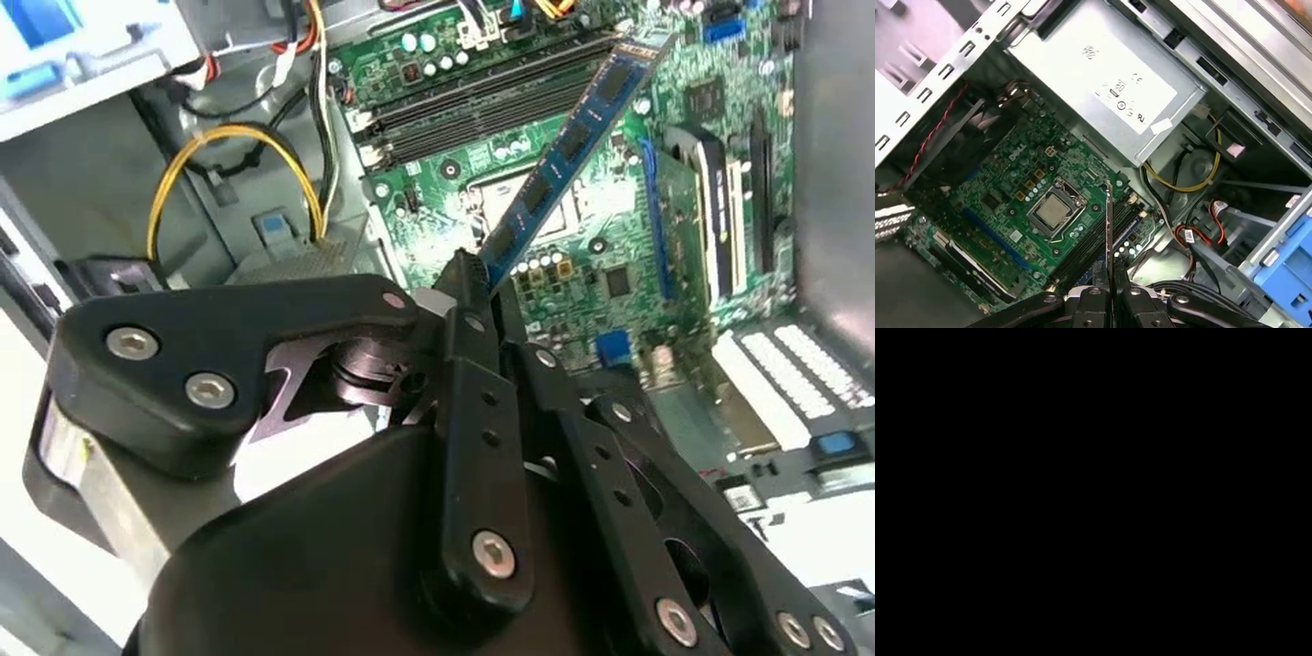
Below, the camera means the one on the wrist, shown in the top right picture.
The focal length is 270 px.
How far is the spot at pixel (1019,10) from me, looking through this camera, in cm?

approximately 18.8 centimetres

How far is the processor socket at (1054,211) from me, looking through this camera, in cm?

approximately 33.8 centimetres

How distant is the processor socket at (1054,211) from the spot at pixel (925,85), in cm?

approximately 20.0 centimetres

